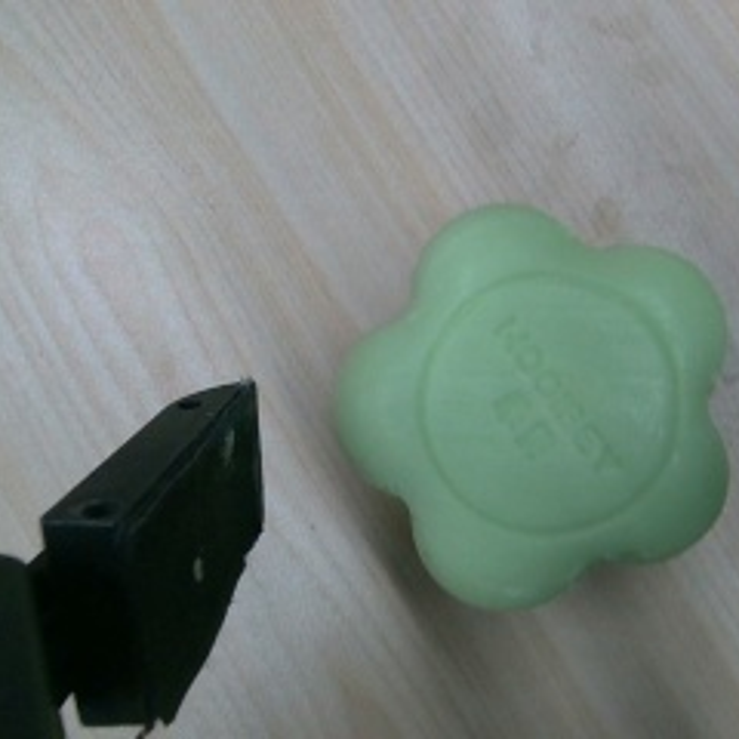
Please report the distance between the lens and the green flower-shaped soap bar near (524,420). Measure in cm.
about 9.9 centimeters

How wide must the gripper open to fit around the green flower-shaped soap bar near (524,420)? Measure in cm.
about 5.6 centimeters

